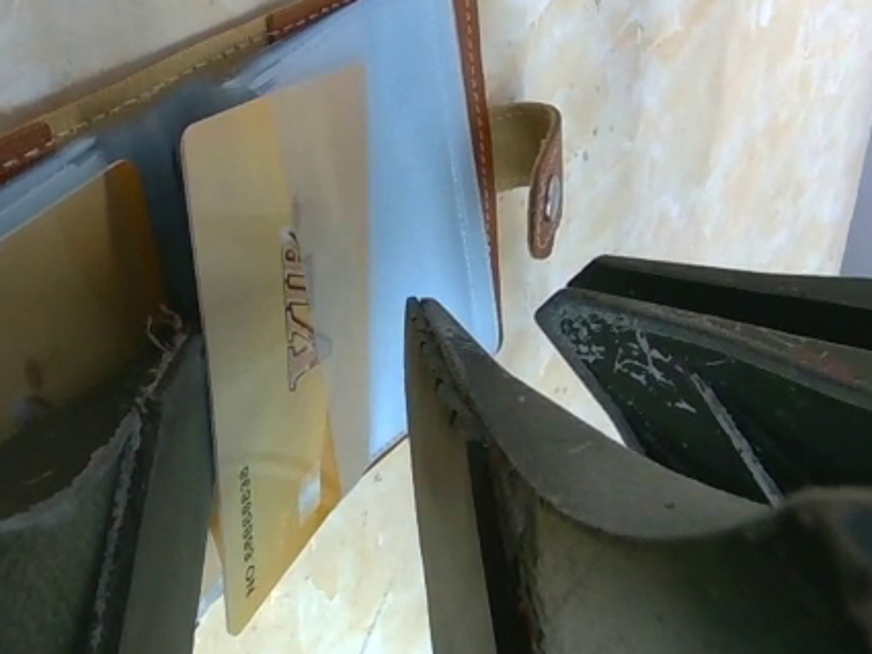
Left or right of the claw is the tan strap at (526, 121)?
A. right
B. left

A

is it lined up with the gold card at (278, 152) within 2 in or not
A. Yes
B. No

A

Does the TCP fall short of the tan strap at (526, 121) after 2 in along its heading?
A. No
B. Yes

B

